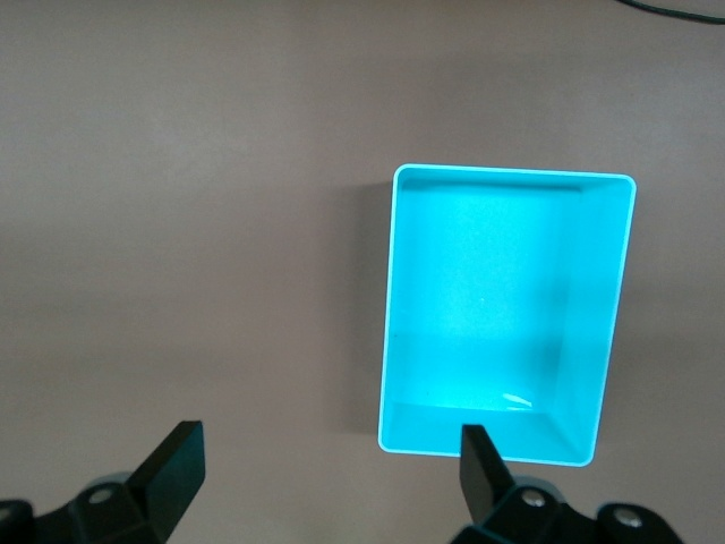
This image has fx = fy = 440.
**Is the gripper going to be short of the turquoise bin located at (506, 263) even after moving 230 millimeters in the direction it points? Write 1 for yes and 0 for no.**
1

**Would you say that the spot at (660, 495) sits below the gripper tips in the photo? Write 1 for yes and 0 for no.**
1.

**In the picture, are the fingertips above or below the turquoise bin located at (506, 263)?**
Below.

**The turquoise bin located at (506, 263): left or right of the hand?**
Right.

